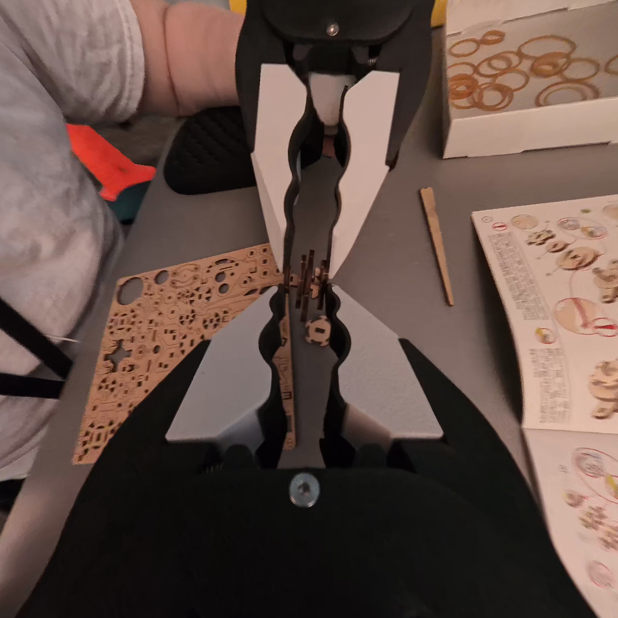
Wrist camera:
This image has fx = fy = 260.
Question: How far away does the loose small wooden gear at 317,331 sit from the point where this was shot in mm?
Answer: 194 mm

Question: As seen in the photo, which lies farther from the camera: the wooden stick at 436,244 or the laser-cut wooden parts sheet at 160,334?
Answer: The laser-cut wooden parts sheet

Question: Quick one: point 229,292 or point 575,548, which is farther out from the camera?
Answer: Point 229,292

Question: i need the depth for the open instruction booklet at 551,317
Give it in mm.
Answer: 142 mm

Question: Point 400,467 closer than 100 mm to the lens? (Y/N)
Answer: Y

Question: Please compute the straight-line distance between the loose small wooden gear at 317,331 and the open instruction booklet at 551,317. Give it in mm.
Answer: 137 mm

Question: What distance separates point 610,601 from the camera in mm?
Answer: 109 mm

